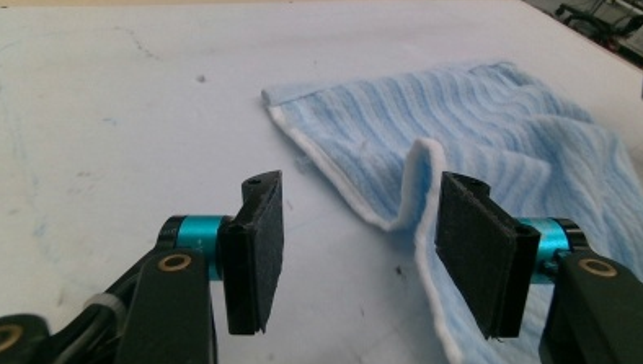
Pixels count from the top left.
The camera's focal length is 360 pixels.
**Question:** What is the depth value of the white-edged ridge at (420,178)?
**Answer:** About 17.1 centimetres

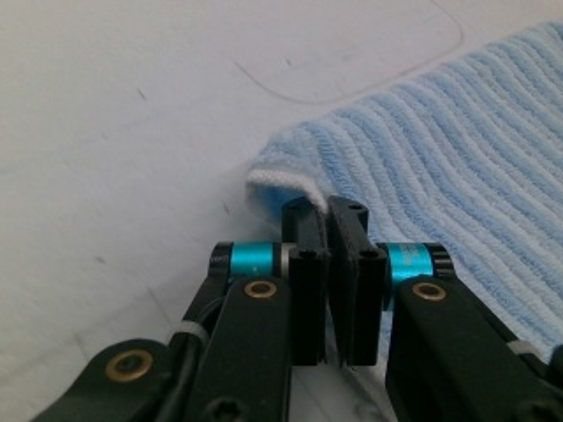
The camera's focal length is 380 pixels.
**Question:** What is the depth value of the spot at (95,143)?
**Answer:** About 12.5 centimetres

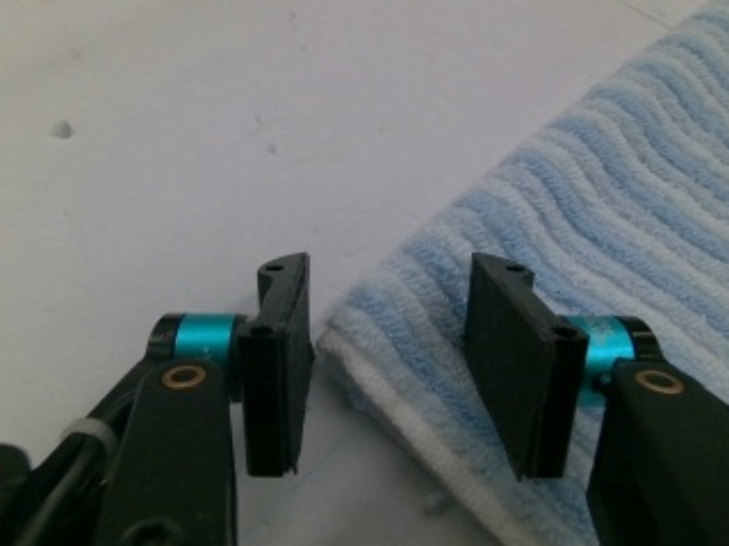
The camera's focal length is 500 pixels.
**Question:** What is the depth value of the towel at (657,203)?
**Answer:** About 14.0 centimetres

